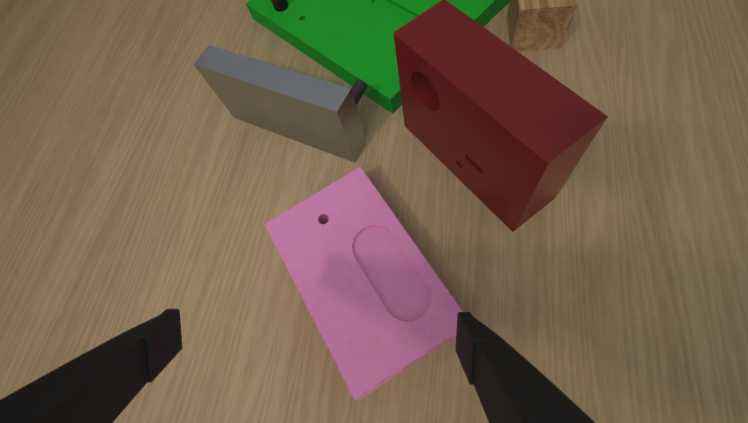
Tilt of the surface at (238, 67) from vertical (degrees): 90
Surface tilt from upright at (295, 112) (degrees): 0
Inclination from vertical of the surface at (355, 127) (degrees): 0
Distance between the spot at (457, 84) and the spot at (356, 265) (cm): 12.3
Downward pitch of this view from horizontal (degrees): 65
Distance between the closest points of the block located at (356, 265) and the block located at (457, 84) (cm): 5.5
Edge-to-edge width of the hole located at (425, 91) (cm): 2.8
